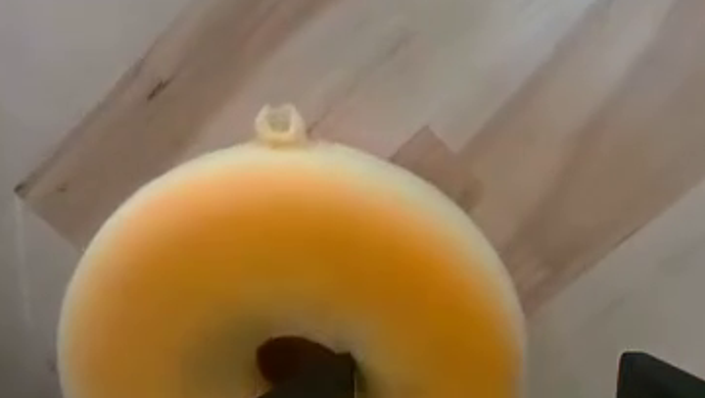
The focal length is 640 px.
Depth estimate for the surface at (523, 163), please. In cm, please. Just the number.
12.4

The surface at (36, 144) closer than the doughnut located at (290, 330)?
No.

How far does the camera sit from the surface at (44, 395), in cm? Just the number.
14.5

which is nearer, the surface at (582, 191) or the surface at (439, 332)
surface at (439, 332)

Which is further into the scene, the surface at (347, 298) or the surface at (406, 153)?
surface at (406, 153)

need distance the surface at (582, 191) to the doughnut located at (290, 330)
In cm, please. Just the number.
6.4

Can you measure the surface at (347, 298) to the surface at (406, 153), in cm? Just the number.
3.6

